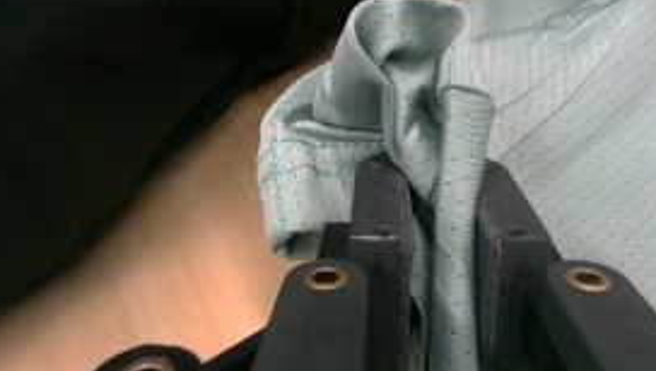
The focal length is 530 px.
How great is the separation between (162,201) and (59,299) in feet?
0.128

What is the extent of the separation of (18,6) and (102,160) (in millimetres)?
49

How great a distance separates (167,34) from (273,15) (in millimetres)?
35

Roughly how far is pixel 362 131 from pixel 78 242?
109 mm

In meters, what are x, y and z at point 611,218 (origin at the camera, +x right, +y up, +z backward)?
(0.061, -0.007, -0.107)

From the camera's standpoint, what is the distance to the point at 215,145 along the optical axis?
0.592 ft

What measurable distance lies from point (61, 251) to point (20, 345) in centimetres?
2.7

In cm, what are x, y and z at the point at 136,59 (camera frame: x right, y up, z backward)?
(-5.1, 3.4, -14.5)

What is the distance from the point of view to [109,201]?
16.7 cm

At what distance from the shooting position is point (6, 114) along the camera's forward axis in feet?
0.427

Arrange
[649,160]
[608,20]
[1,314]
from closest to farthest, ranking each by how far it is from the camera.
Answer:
[649,160]
[608,20]
[1,314]

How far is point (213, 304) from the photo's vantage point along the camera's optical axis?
0.149 metres

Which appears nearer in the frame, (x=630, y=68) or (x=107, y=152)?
(x=630, y=68)

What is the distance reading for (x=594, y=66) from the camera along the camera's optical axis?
0.430 feet

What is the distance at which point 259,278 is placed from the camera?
0.151 m

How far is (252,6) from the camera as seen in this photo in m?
0.158

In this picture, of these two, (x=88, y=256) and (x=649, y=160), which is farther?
(x=88, y=256)

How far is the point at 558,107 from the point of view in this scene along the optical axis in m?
0.125

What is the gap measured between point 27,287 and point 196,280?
0.051m

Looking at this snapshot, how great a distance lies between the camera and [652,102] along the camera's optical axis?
127mm

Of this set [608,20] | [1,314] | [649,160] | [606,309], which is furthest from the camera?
[1,314]

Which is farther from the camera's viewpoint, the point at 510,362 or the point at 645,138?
the point at 645,138

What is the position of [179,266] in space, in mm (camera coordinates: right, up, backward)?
(-42, -23, -157)
